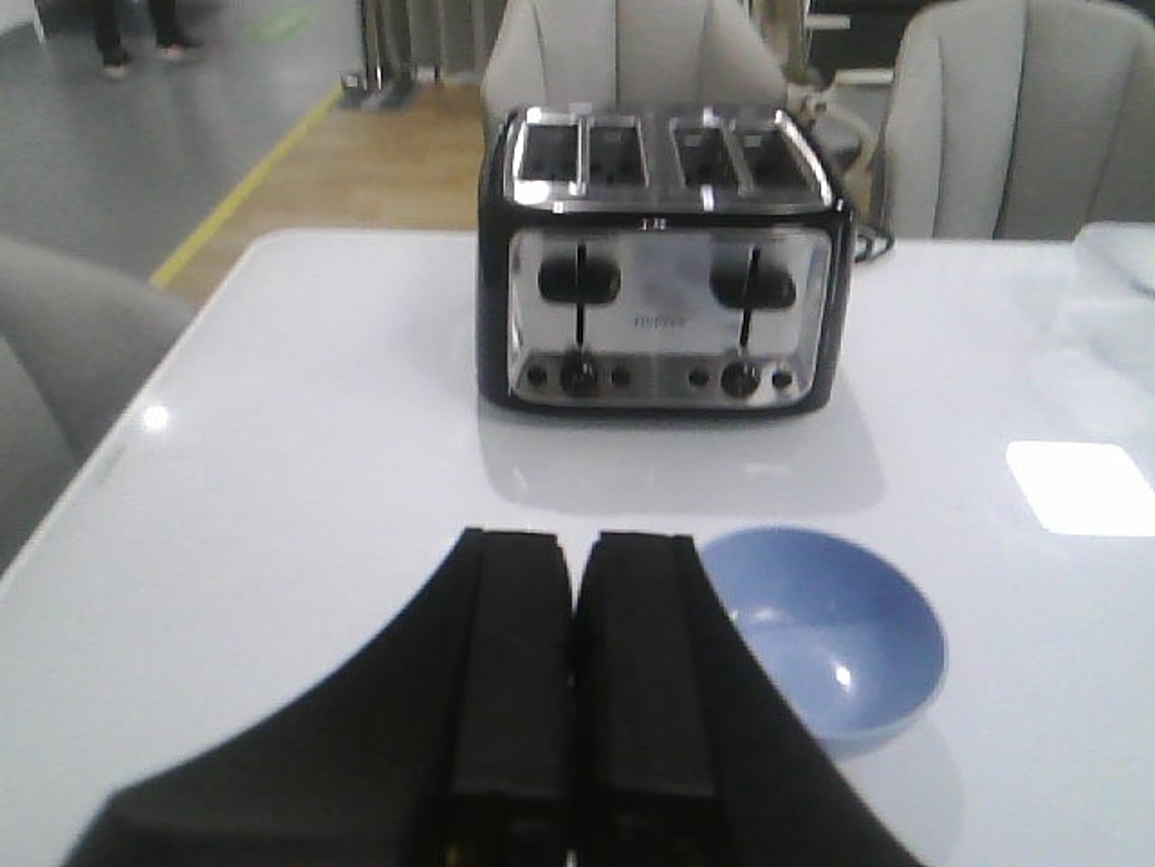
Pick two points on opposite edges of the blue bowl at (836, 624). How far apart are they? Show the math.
True size ≈ 12.3 cm
Opposite edges: (766, 527), (908, 721)
Size in pixels = sqrt((908 - 766)^2 + (721 - 527)^2) = 240 px
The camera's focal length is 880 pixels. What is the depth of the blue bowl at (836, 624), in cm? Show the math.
Distance from the camera = focal length * true size / size in pixels = 880 * 12.3 / 240 = 45.1 cm
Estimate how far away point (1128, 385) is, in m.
0.705
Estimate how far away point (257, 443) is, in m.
0.638
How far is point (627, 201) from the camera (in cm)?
57.4
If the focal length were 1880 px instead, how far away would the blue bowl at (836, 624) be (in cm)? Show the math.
Distance from the camera = focal length * true size / size in pixels = 1880 * 12.3 / 240 = 96.3 cm
